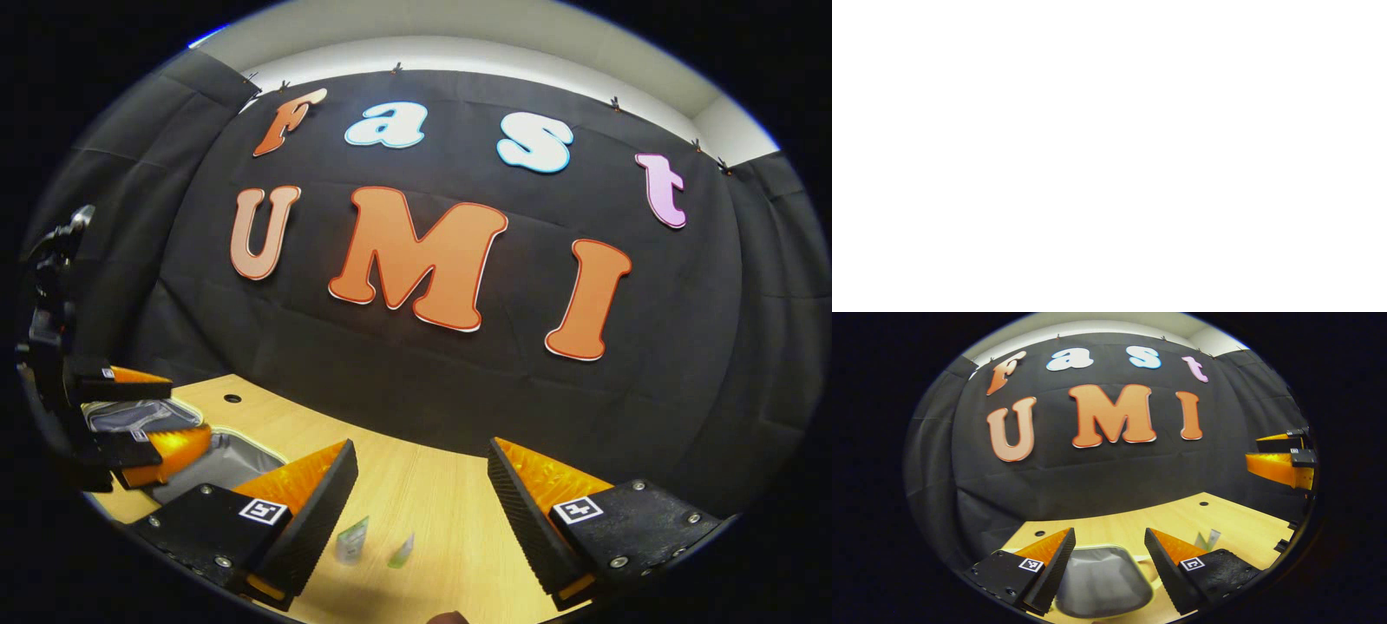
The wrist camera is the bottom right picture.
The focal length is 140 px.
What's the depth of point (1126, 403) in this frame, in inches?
22.0 inches
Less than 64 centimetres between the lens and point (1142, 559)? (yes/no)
yes
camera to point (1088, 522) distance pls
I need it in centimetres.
64.2 centimetres
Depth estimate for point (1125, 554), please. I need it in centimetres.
33.5 centimetres
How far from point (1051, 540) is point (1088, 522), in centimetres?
57.8 centimetres
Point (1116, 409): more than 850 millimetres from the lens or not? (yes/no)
no
